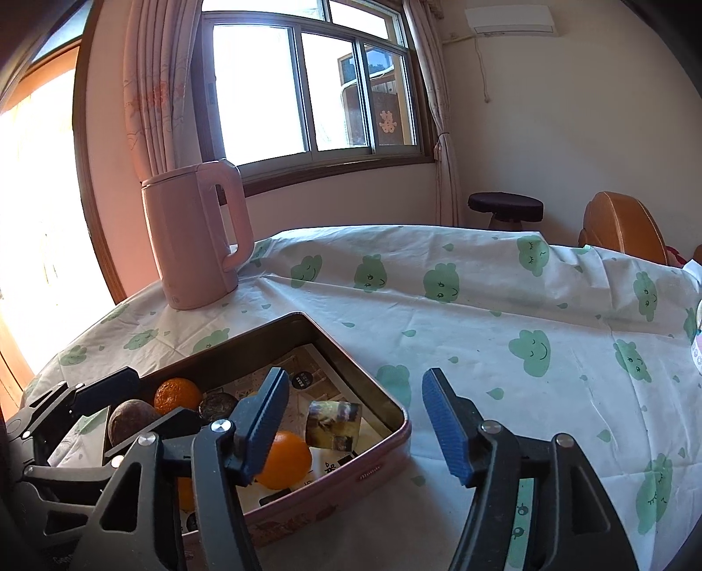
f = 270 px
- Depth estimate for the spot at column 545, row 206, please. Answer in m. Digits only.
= 1.74
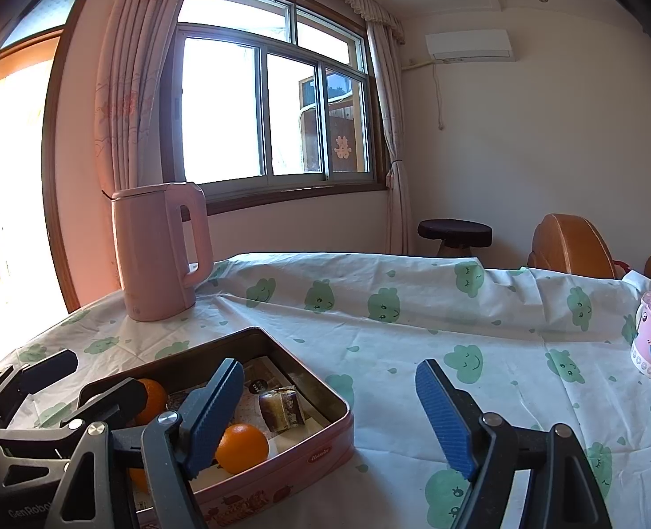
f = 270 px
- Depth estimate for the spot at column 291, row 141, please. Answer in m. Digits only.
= 1.62
